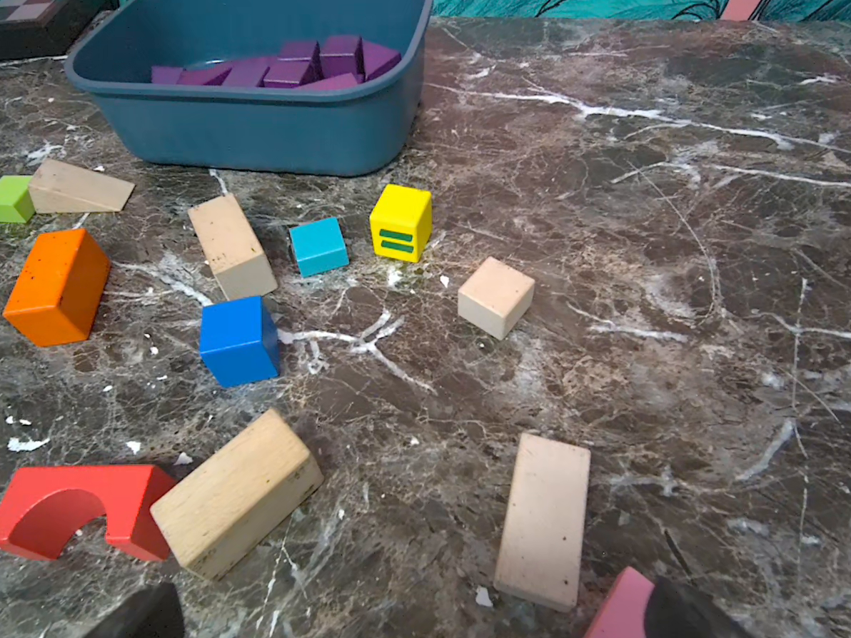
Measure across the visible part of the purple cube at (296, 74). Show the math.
Physical size ~ 4.0 cm
Edge pixels: (266, 74), (318, 74)
Size in the image = 318 - 266 = 52 px
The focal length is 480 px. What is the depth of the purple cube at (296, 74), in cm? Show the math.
Depth = focal length * physical size / size in the image = 480 * 4.0 / 52 = 36.9 cm
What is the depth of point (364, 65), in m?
0.362
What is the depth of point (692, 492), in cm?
20.5
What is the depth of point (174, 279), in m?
0.299
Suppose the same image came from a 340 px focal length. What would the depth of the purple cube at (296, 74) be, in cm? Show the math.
Depth = focal length * physical size / size in the image = 340 * 4.0 / 52 = 26.2 cm
